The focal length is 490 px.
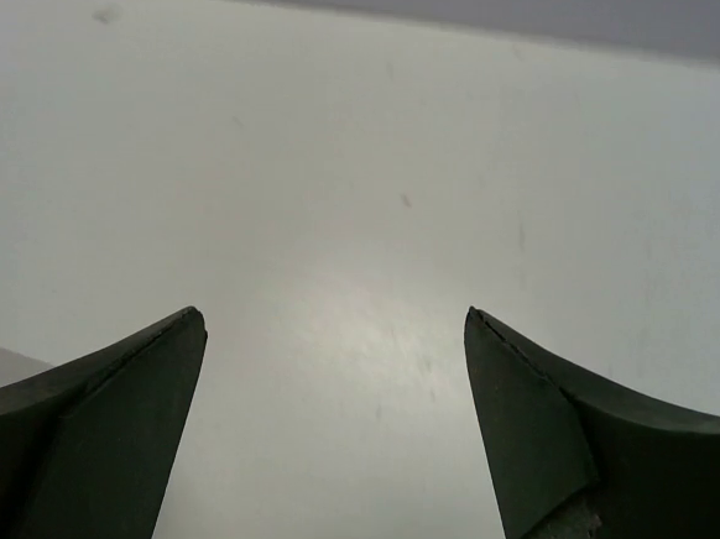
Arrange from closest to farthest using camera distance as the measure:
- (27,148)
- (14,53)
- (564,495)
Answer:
(564,495), (27,148), (14,53)

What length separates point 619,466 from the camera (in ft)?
0.21

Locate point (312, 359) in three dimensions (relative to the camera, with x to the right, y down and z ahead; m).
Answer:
(-0.043, 0.080, 0.433)

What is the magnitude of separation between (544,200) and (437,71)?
0.625 feet

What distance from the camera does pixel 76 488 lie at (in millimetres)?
82

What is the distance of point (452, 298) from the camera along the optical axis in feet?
1.43

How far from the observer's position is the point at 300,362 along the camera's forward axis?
0.43m

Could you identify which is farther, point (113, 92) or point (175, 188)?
point (113, 92)

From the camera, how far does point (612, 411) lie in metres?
0.07

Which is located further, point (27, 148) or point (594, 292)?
point (27, 148)

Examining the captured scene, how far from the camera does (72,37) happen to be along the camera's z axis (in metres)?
0.63

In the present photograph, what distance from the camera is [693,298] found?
0.41 metres

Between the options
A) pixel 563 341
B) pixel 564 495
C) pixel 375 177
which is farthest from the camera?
pixel 375 177

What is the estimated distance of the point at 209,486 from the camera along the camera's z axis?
0.40 meters

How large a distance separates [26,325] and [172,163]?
22.3cm

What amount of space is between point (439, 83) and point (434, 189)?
13.1 centimetres

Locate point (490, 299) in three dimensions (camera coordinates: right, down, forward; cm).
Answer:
(11.6, 2.7, 43.1)

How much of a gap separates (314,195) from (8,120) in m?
0.42

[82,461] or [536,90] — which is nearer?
[82,461]

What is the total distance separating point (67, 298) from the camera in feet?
1.60

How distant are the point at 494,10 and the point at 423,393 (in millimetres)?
381

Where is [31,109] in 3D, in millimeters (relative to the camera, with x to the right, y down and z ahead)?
(-408, -199, 589)

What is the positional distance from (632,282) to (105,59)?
2.133 feet
